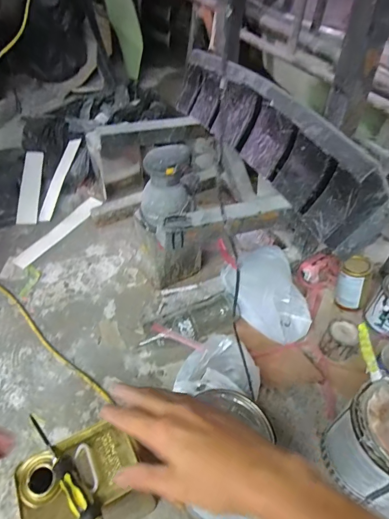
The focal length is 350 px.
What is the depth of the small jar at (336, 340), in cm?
82.7
